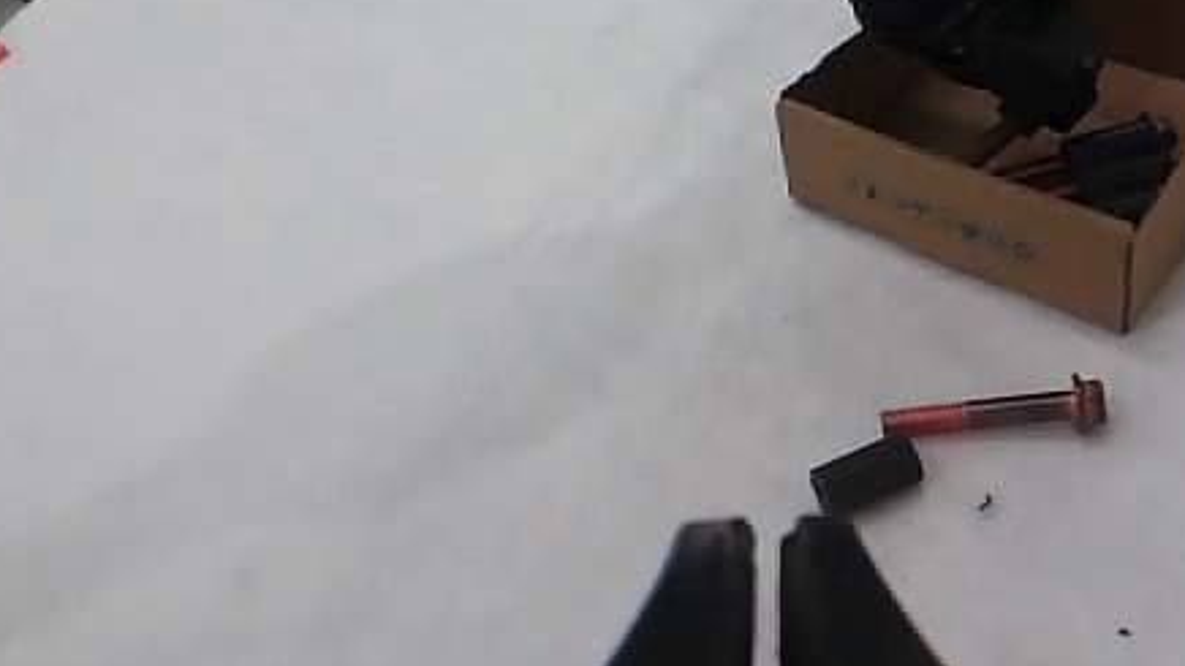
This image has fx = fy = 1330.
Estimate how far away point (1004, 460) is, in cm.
43.9
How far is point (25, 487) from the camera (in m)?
0.489
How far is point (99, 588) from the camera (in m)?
0.452
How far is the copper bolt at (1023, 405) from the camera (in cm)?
43.7
